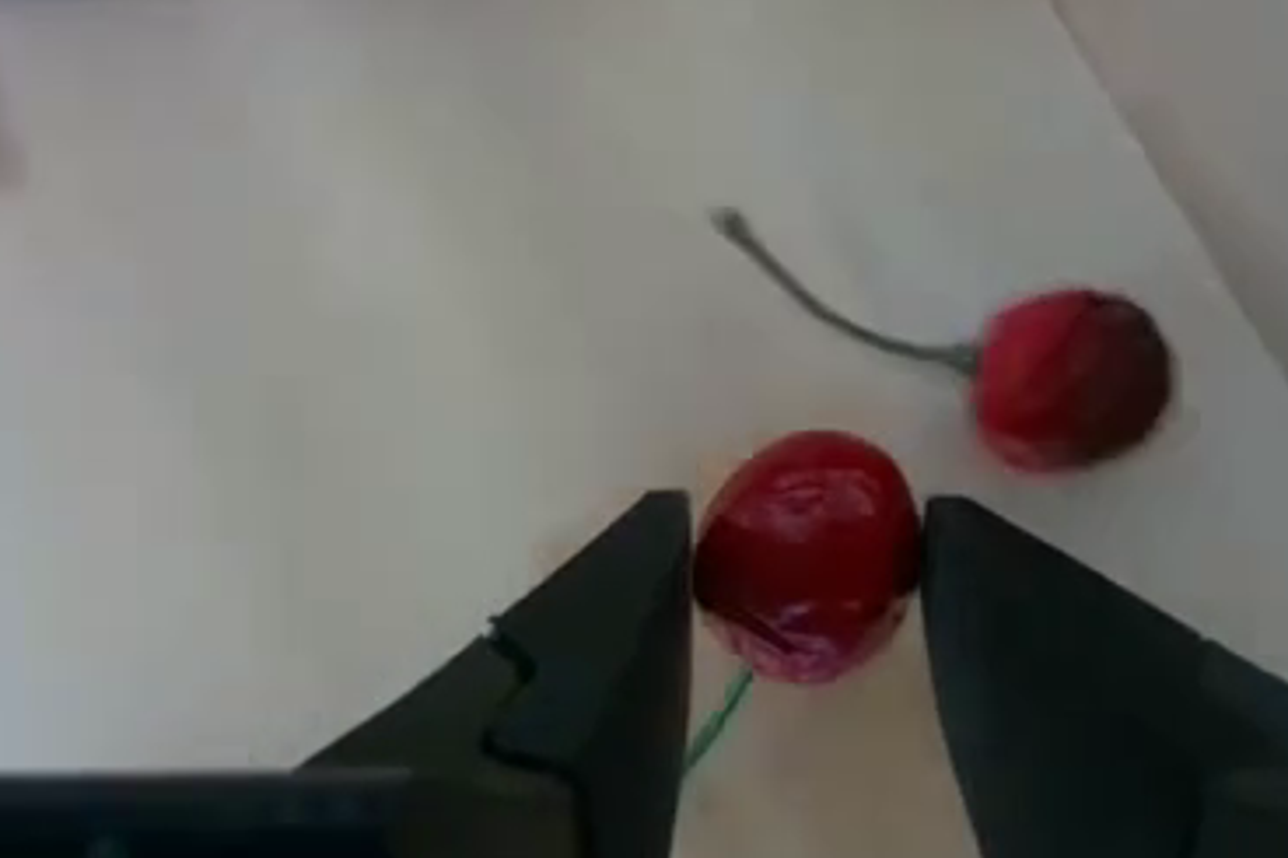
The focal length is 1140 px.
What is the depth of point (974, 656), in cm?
8.8
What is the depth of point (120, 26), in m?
0.16
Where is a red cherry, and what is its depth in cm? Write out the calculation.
Position in the image: (810, 541)
Edge pixels: (725, 641), (898, 468)
Span in the image = √((898 - 725)² + (641 - 468)²) = 245 px
Real span ≈ 2.3 cm
Distance = focal length × real span / span in the image = 1140 × 2.3 / 245 = 10.7 cm
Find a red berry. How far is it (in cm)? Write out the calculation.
Position in the image: (1072, 362)
Edge pixels: (974, 379), (1170, 379)
Span in the image = 1170 - 974 = 196 px
Real span ≈ 2.0 cm
Distance = focal length × real span / span in the image = 1140 × 2.0 / 196 = 11.6 cm
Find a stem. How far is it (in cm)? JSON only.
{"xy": [957, 355], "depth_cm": 13.4}
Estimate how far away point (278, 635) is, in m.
0.14
